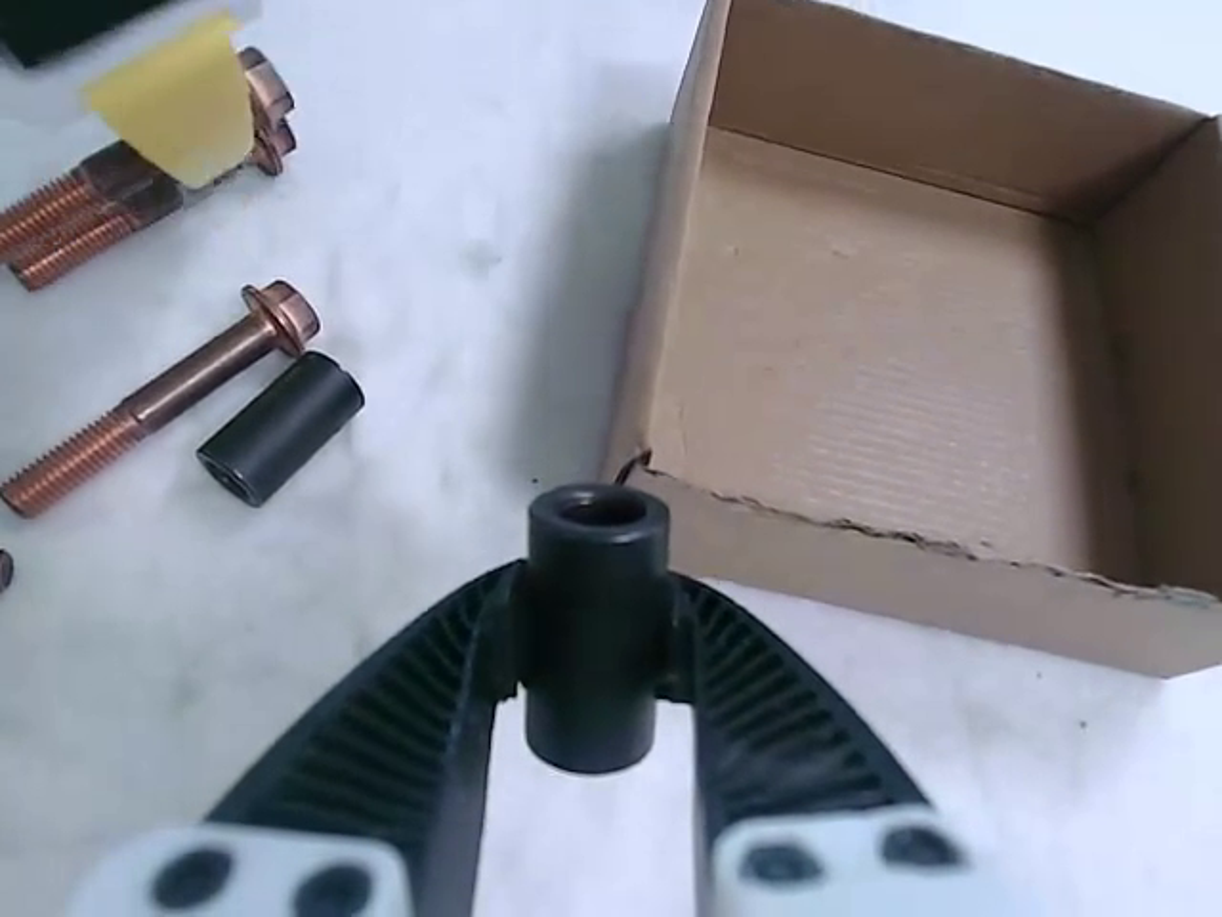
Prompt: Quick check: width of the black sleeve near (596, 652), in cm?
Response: That'd be about 2.4 centimeters.

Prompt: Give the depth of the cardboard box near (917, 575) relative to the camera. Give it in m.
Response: 0.187 meters, roughly.

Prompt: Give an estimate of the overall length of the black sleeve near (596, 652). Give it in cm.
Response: About 4.3 centimeters, I think.

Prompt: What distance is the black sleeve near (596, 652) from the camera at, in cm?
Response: Close to 12.1 centimeters.

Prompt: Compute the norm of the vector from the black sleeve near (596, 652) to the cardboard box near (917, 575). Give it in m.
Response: I'd say 0.094 meters.

